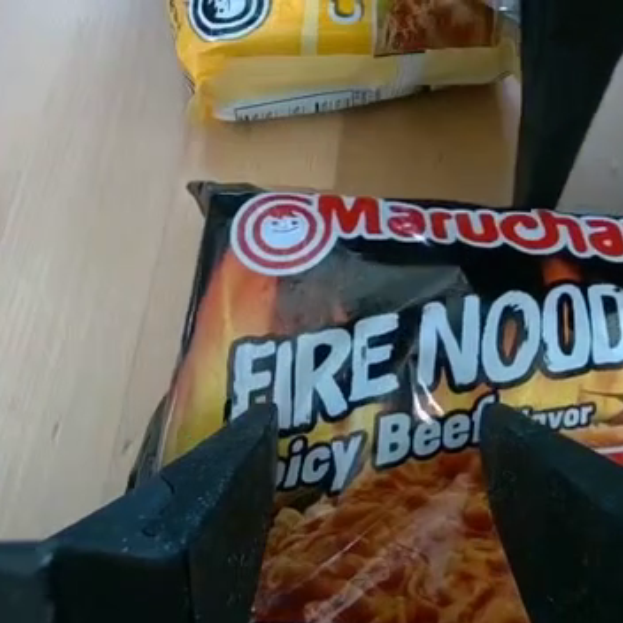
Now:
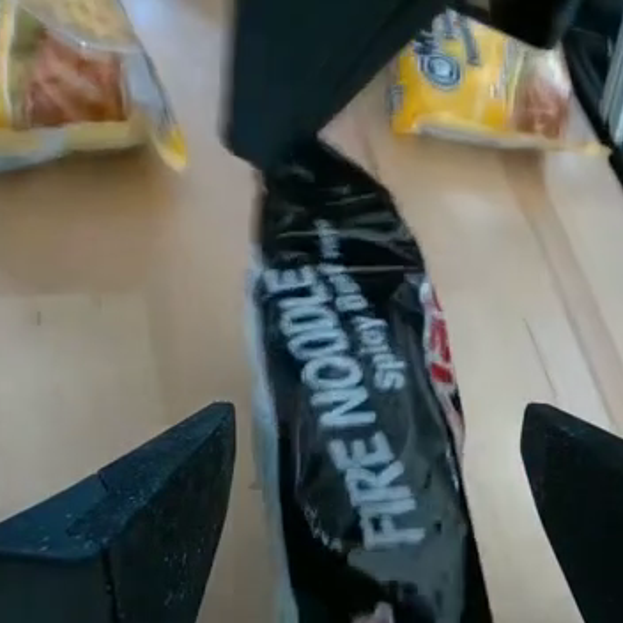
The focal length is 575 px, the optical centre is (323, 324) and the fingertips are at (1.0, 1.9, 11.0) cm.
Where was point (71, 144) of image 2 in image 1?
[427, 76]
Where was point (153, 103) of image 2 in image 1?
[518, 24]
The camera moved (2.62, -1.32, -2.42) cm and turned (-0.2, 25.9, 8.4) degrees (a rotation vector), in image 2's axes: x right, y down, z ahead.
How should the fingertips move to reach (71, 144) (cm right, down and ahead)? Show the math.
Same point in image 1: (427, 76)
Lens distortion: small
Corrected for the turn = (427, 76) rotated by (0.2, -25.9, -8.4) degrees = (123, 71)
Shift in y = 71 - 144 = -73 px
Pixels from centre = 71 - 324 = -253 px
Depth = (focal length * move down - pixels from centre * move ahead) / shift = (575 * (-1.32) - (-253) * (-2.42)) / (-73) = (-759 - 612.26) / (-73) = -1371.26 / (-73) = 18.8 cm
Right of the camera = (x - centre x) * depth / focal length = (71 - 323) * 18.8 / 575 = -8.2 cm
Down from the camera = (y - centre y) * depth / focal length = (144 - 324) * 18.8 / 575 = -5.9 cm
From the fingertips = (right, down, depth) - fingertips = (-8.2, -5.9, 18.8) - (1.0, 1.9, 11.0) = (-9.2, -7.8, 7.8) cm
Is that point where the fingertips would close? no
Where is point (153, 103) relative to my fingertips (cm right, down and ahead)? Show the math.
Same point in image 1: (518, 24)
Lens distortion: small
Corrected for the turn = (518, 24) rotated by (0.2, -25.9, -8.4) degrees = (207, 25)
Shift in y = 25 - 103 = -78 px
Pixels from centre = 25 - 324 = -299 px
Depth = (focal length * move down - pixels from centre * move ahead) / shift = (575 * (-1.32) - (-299) * (-2.42)) / (-78) = (-759 - 723.58) / (-78) = -1482.58 / (-78) = 19.0 cm
Right of the camera = (x - centre x) * depth / focal length = (153 - 323) * 19.0 / 575 = -5.6 cm
Down from the camera = (y - centre y) * depth / focal length = (103 - 324) * 19.0 / 575 = -7.3 cm
From the fingertips = (right, down, depth) - fingertips = (-5.6, -7.3, 19.0) - (1.0, 1.9, 11.0) = (-6.6, -9.2, 8.0) cm
Is that point where the fingertips would close? no
